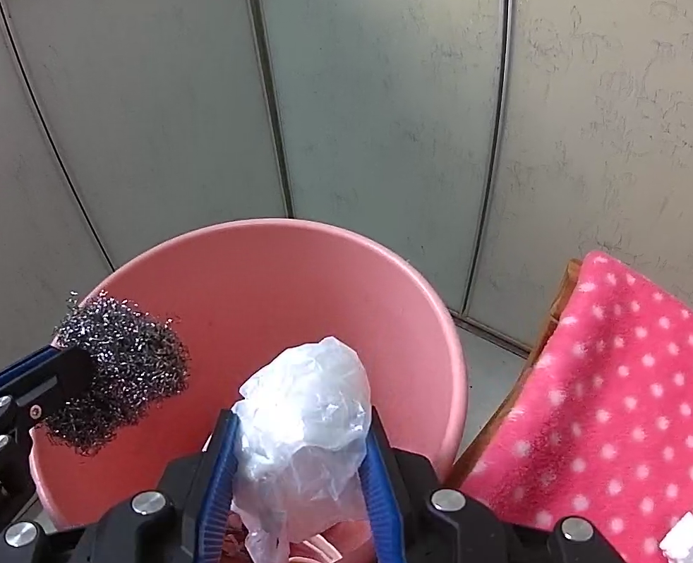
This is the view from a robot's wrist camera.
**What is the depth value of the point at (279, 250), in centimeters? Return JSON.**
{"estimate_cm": 27.4}

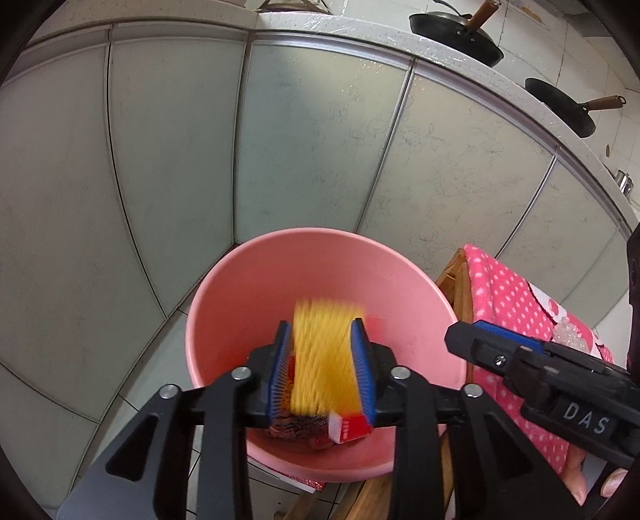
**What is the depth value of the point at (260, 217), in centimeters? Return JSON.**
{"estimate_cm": 71.9}

